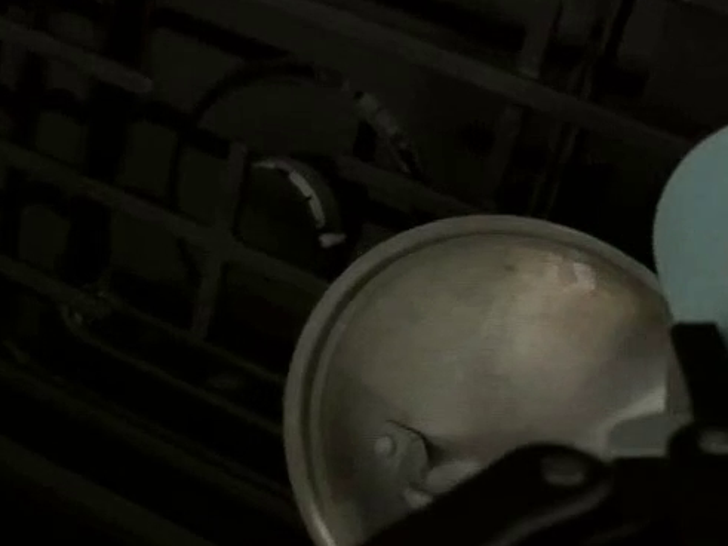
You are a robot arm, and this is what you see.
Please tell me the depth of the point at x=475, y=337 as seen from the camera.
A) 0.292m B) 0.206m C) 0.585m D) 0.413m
D
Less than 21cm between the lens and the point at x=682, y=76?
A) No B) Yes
A
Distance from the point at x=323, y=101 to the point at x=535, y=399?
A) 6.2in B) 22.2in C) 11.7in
A
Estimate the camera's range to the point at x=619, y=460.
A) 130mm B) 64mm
A
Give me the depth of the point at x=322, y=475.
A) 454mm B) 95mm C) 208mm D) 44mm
A
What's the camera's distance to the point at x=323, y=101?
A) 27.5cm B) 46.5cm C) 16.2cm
B
